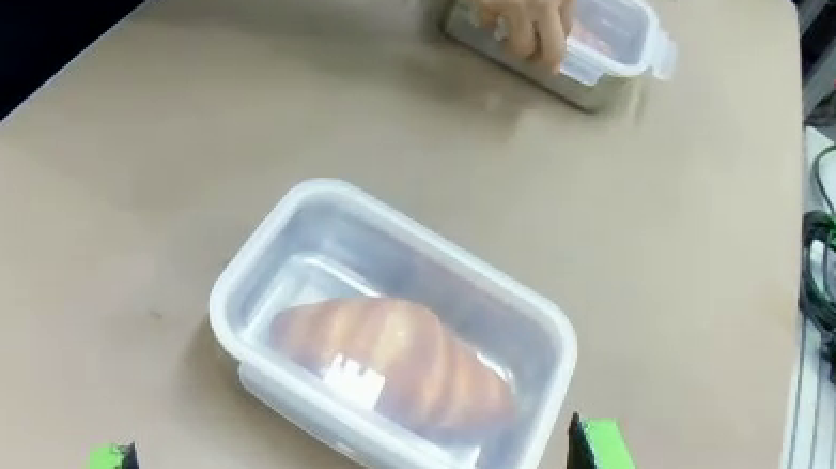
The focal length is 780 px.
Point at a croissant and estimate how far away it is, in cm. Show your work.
Position in the image: (439, 392)
Edge pixels: (310, 304), (508, 423)
Size in the image = √((508 − 310)² + (423 − 304)²) = 231 px
Physical size ≈ 13.7 cm
Distance = focal length × physical size / size in the image = 780 × 13.7 / 231 = 46.3 cm
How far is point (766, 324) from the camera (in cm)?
56.8
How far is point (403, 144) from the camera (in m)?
0.58
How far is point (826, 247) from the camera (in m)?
0.82
